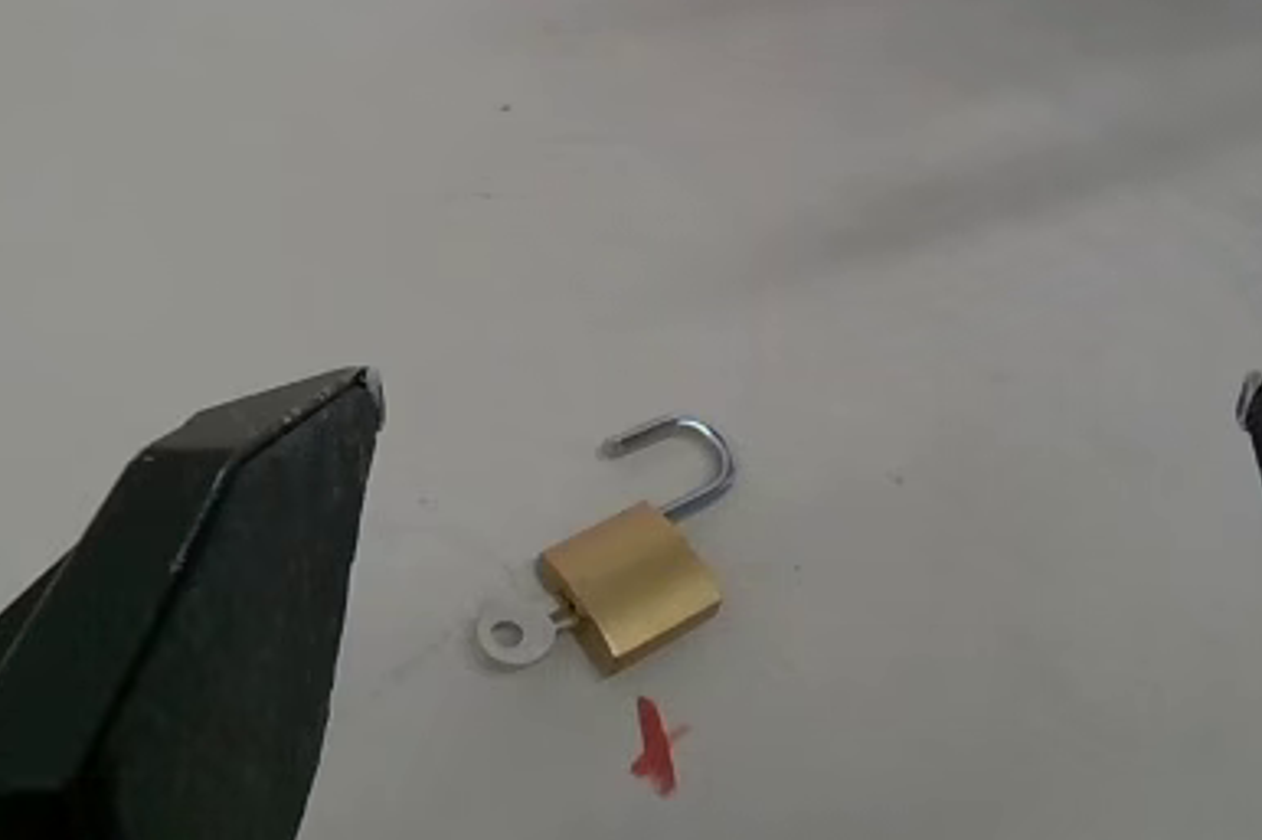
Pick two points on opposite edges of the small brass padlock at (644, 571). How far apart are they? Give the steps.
True size ≈ 2.5 cm
Edges: (584, 529), (707, 616)
Size in pixels = √((707 − 584)² + (616 − 529)²) = 151 px
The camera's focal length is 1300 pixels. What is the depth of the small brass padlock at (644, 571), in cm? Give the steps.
Distance from the camera = focal length × true size ÷ size in pixels = 1300 × 2.5 ÷ 151 = 21.5 cm
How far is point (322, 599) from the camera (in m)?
0.090
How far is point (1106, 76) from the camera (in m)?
0.358
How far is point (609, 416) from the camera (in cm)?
24.3
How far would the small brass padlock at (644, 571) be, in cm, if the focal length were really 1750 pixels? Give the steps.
Distance from the camera = focal length × true size ÷ size in pixels = 1750 × 2.5 ÷ 151 = 29.0 cm
